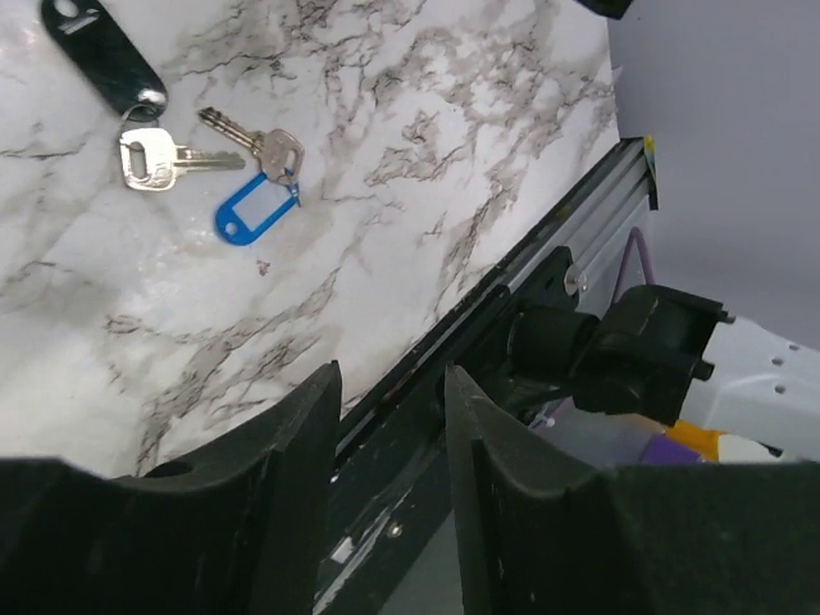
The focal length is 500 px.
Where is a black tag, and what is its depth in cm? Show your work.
Pixel: (86, 32)
Opposite edges: (83, 73), (126, 36)
Apparent size = sqrt((126 - 83)^2 + (73 - 36)^2) = 57 px
Real size ≈ 2.1 cm
Distance = focal length * real size / apparent size = 500 * 2.1 / 57 = 18.4 cm
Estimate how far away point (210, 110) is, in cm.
21.8
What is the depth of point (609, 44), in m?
0.52
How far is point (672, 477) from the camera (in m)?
0.03
